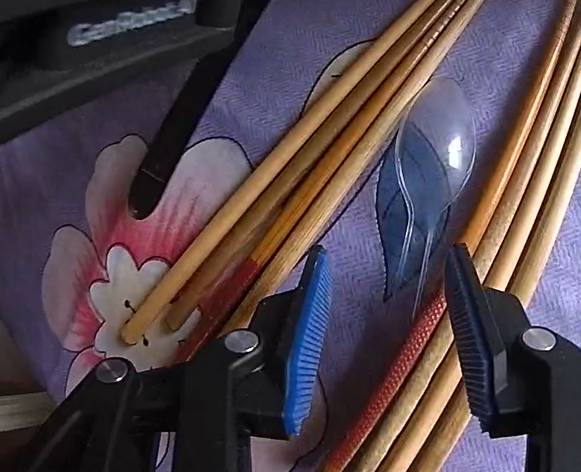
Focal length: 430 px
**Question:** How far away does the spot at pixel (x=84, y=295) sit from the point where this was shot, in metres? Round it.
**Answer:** 0.23 m

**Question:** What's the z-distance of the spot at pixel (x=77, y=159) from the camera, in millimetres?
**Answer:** 245 mm

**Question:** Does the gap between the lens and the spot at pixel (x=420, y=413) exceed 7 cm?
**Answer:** yes

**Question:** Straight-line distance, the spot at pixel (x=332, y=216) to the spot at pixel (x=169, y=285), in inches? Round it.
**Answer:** 3 in

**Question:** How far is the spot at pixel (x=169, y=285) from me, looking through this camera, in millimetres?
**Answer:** 198 mm

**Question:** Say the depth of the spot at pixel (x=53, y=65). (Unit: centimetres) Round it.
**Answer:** 6 cm

